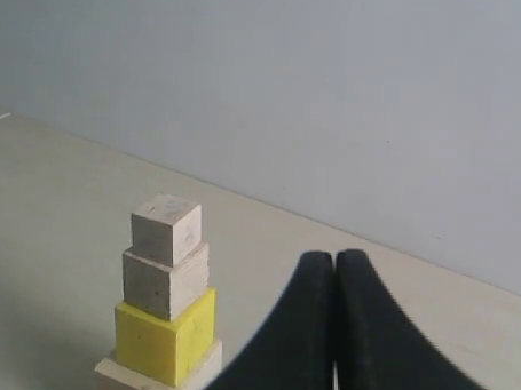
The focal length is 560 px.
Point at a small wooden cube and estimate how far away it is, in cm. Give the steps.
Location: (166, 223)
Endpoints: (166, 195), (166, 265)
Span in pixels = 265 - 195 = 70 px
Real span ≈ 5.8 cm
Distance from the camera = focal length × real span / span in pixels = 560 × 5.8 / 70 = 46.4 cm
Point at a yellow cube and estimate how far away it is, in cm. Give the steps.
Location: (162, 349)
Endpoints: (116, 337), (213, 337)
Span in pixels = 213 - 116 = 97 px
Real span ≈ 8.4 cm
Distance from the camera = focal length × real span / span in pixels = 560 × 8.4 / 97 = 48.5 cm
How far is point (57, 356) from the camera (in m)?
0.60
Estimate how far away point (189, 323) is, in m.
0.48
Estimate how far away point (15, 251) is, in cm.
75.4
